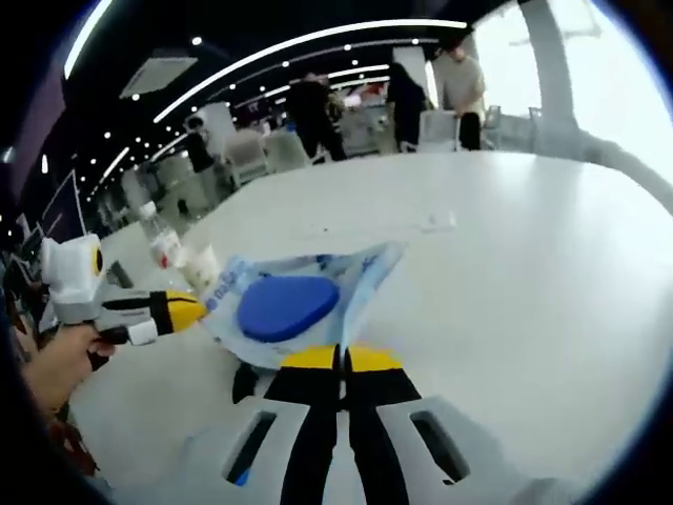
### Pixel (x=276, y=207) further away than pixel (x=432, y=294)?
Yes

### Pixel (x=232, y=237) further away than pixel (x=164, y=318)?
Yes

### Pixel (x=387, y=203) further away than pixel (x=245, y=143)?
No

### Guess how far pixel (x=278, y=94) is from the lens.
Approx. 430 cm

### Estimate the distance that separates pixel (x=164, y=318) and pixel (x=432, y=294).
Approx. 28 cm

### Find the distance between pixel (x=278, y=94) and pixel (x=245, y=143).
Approx. 315 cm

### Can you measure pixel (x=387, y=203) to pixel (x=276, y=207)?
Approx. 30 cm

